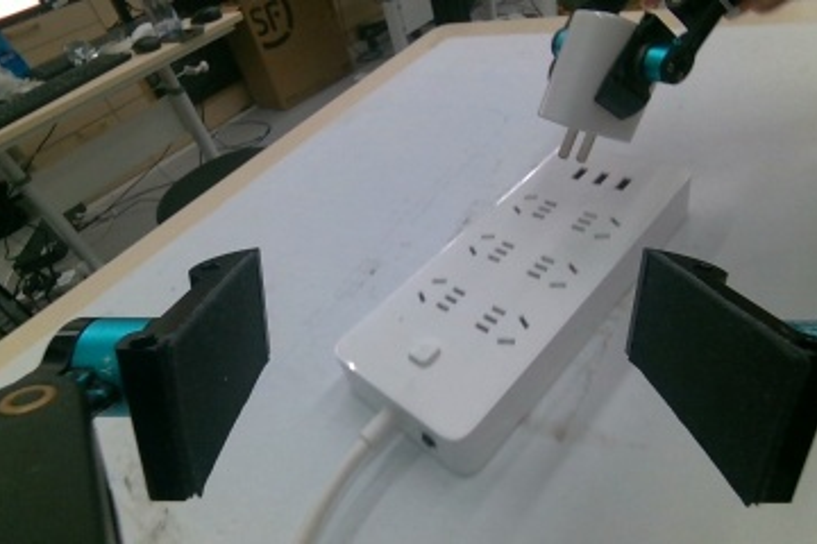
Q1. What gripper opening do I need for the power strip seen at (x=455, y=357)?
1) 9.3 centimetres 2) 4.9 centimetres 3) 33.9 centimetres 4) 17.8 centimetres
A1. 1)

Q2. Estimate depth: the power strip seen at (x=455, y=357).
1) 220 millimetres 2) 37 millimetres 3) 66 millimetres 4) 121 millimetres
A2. 1)

